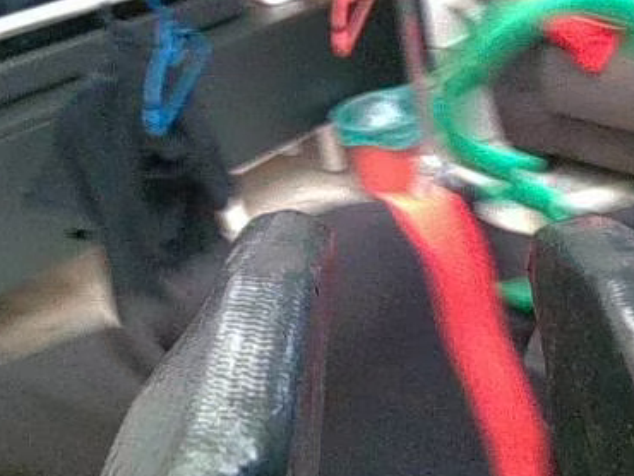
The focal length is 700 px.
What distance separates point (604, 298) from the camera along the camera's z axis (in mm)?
68

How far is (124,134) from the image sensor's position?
947 mm

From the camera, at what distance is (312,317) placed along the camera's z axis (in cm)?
7.1

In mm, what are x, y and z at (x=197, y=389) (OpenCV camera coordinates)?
(-10, 13, 61)

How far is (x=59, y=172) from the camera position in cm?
91.5

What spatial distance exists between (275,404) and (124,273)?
0.95m

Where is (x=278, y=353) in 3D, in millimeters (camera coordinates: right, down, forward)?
(-3, 10, 64)

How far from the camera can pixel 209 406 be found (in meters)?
0.06

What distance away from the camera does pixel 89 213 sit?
0.92m

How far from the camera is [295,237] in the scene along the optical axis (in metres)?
0.08

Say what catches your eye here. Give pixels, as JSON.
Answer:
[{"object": "hanger hook", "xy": [557, 2]}]

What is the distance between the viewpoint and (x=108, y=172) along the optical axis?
3.064 feet
